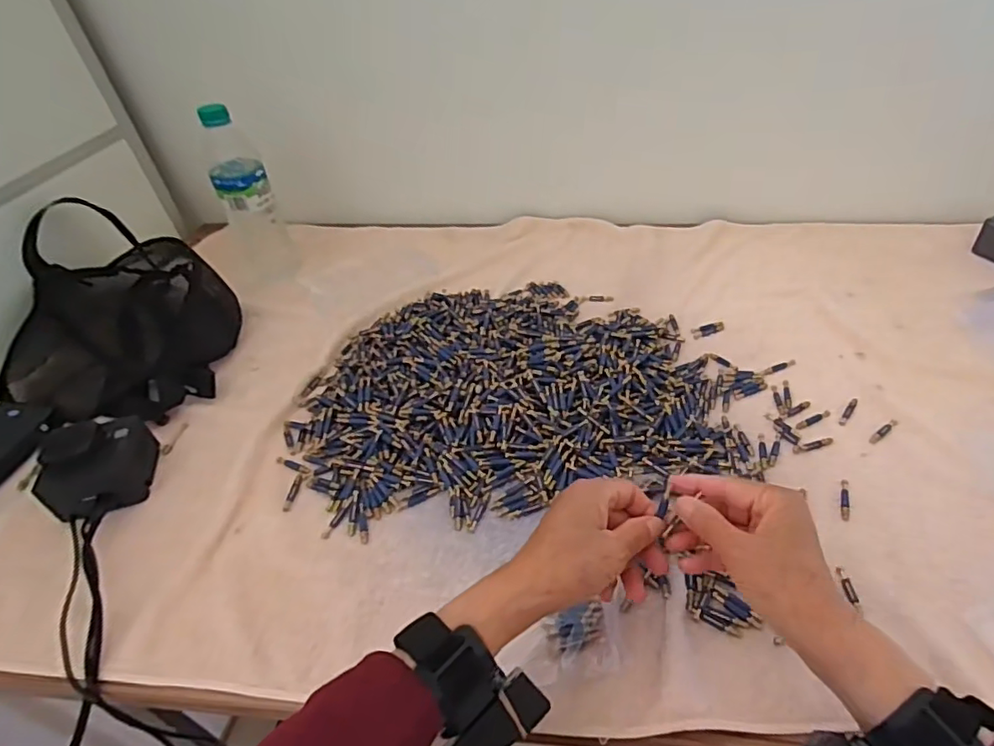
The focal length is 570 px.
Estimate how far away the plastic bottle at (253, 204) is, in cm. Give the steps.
Endpoints: (208, 103), (278, 280)
True span ≈ 24.9 cm
Span in the image = sqrt((278 - 208)^2 + (280 - 103)^2) = 190 px
Depth = focal length * true span / span in the image = 570 * 24.9 / 190 = 74.7 cm
